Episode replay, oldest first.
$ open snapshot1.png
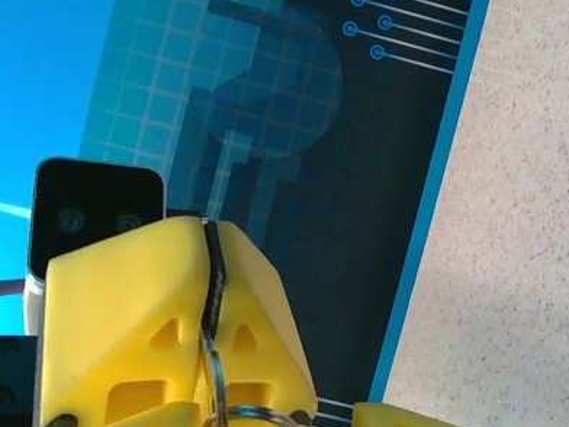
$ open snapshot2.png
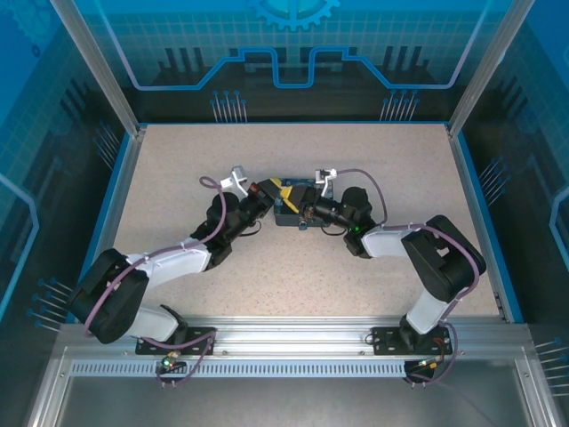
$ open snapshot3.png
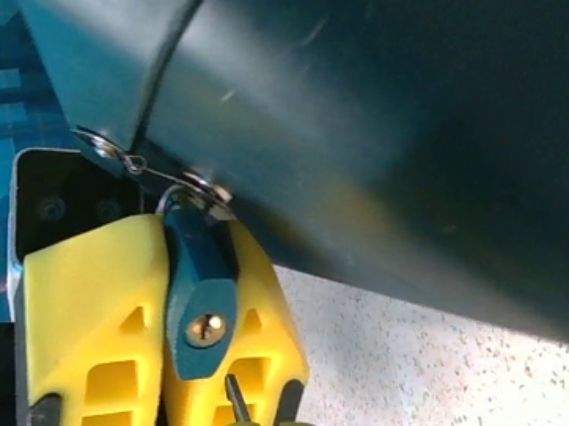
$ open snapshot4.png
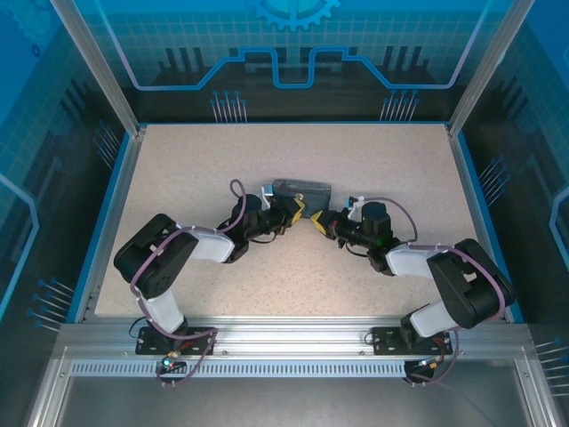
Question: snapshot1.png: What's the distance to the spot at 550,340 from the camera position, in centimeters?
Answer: 36.3 cm

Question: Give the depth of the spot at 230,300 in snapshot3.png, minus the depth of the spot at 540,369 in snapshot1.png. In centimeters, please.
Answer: -25.4 cm

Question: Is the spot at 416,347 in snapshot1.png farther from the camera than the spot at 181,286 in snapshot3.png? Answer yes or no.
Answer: yes

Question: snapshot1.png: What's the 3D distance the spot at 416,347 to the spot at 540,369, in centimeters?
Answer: 21.3 cm

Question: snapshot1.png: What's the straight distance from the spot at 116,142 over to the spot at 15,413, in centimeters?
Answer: 56.2 cm

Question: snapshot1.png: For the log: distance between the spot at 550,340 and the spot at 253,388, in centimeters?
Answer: 31.6 cm

